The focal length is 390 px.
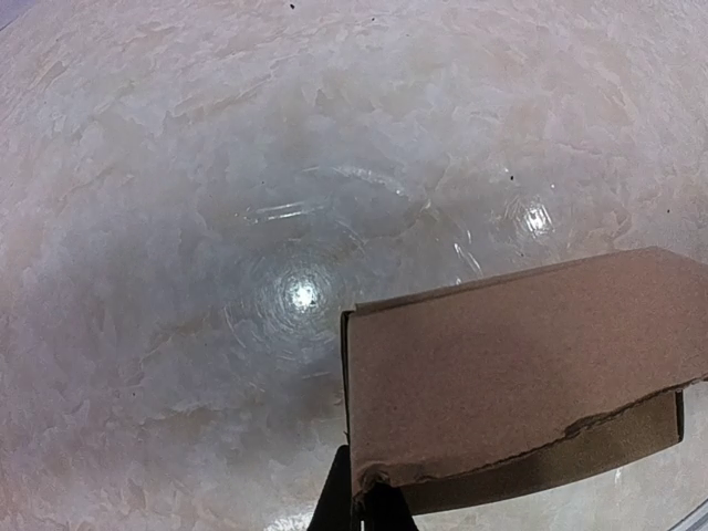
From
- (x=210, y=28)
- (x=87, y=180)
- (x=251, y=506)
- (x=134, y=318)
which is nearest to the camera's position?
(x=251, y=506)

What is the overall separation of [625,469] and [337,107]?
29.2 centimetres

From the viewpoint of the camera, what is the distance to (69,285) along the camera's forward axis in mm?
218

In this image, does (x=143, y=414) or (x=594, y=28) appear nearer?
(x=143, y=414)

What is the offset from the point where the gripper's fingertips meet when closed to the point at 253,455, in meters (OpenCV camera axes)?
(-0.057, 0.052, 0.098)

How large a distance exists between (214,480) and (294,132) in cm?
21.4

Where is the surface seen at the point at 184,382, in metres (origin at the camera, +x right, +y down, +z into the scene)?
(-0.097, 0.066, 0.202)

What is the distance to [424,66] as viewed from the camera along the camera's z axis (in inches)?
9.43

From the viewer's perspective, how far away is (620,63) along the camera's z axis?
239 mm

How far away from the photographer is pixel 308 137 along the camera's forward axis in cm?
23.1

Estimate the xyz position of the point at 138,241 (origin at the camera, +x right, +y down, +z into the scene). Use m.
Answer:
(-0.137, -0.016, 0.222)

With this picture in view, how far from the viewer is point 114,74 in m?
0.256

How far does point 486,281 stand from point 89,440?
0.873 feet

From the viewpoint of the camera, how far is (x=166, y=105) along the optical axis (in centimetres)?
24.3

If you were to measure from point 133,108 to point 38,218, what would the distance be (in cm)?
11.4

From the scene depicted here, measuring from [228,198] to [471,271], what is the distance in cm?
14.8

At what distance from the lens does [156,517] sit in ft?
0.602

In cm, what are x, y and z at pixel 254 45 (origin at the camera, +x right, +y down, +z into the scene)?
(-7.4, -16.3, 25.1)

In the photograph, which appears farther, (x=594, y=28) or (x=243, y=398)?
(x=594, y=28)

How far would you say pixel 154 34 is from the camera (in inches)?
10.34

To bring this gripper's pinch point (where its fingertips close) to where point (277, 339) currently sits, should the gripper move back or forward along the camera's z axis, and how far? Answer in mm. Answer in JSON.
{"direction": "forward", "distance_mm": 111}

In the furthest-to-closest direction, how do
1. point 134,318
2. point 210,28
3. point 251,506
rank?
point 210,28 > point 134,318 > point 251,506

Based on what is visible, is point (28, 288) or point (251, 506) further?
point (28, 288)

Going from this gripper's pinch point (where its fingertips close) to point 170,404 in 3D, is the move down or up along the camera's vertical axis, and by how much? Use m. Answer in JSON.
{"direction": "down", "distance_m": 0.029}

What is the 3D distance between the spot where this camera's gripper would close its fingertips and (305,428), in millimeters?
110

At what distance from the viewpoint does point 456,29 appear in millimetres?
247

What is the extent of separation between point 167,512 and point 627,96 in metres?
0.431
